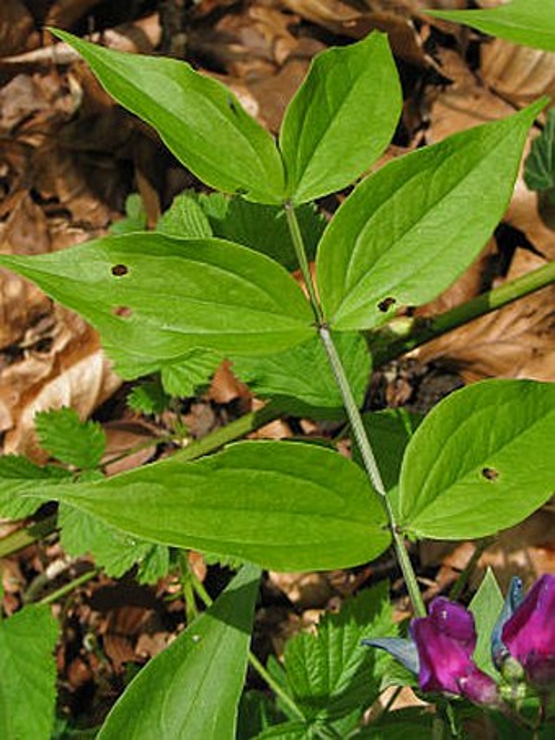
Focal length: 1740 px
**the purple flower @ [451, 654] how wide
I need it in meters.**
Roughly 0.009 m

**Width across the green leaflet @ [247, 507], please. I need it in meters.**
Roughly 0.017 m

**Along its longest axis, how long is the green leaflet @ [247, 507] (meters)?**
Roughly 0.054 m

